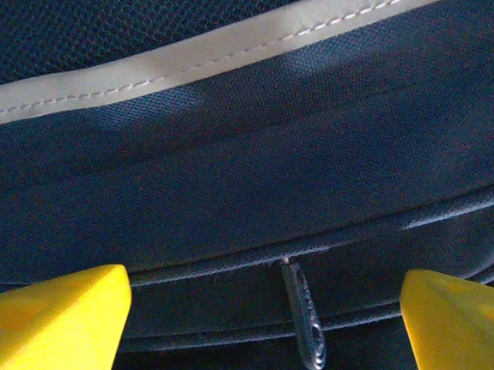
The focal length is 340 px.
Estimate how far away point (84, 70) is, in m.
0.086
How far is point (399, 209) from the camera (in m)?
0.104
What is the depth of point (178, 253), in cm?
11.1
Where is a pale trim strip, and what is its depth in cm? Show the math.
Position in the image: (244, 39)
Edges: (253, 17), (265, 58)
Size in the image = sqrt((265 - 253)^2 + (58 - 17)^2) = 43 px
Actual size: about 1.0 cm
Distance = focal length * actual size / size in the image = 340 * 1.0 / 43 = 7.9 cm
